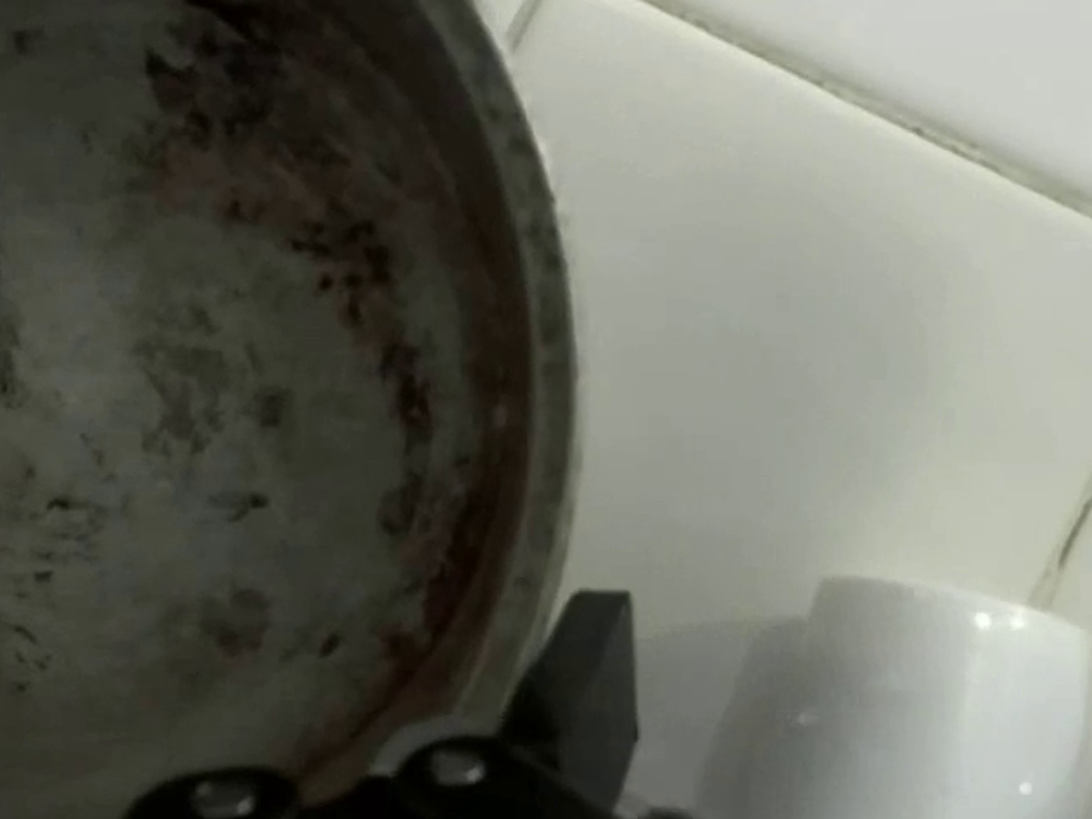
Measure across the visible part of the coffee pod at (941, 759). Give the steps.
Actual size ≈ 5.3 cm
Opposite edges: (735, 686), (1080, 809)
Size in pixels = √((1080 - 735)² + (809 - 686)²) = 366 px
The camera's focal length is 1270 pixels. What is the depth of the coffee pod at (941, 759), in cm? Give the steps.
Depth = focal length × actual size / size in pixels = 1270 × 5.3 / 366 = 18.4 cm
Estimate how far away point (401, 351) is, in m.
0.183
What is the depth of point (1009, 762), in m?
0.182
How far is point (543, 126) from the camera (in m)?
0.198
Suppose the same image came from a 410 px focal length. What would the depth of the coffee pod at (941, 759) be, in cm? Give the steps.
Depth = focal length × actual size / size in pixels = 410 × 5.3 / 366 = 5.9 cm
